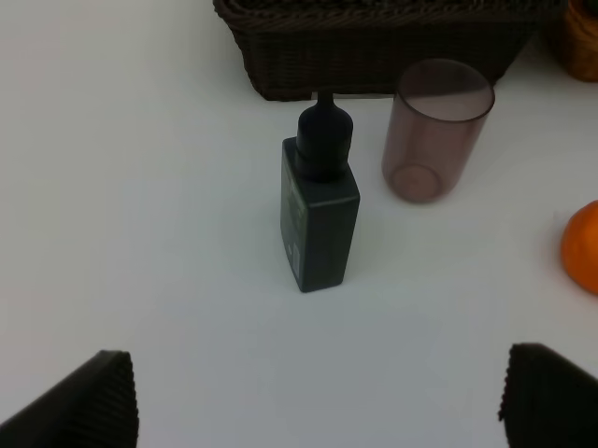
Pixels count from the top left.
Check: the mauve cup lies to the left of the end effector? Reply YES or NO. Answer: NO.
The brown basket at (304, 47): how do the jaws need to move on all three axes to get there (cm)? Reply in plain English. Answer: Should be 0 centimetres left, 3 centimetres up and 38 centimetres forward.
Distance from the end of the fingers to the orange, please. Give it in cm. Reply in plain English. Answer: Close to 34 centimetres.
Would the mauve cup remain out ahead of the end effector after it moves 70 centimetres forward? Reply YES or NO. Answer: NO.
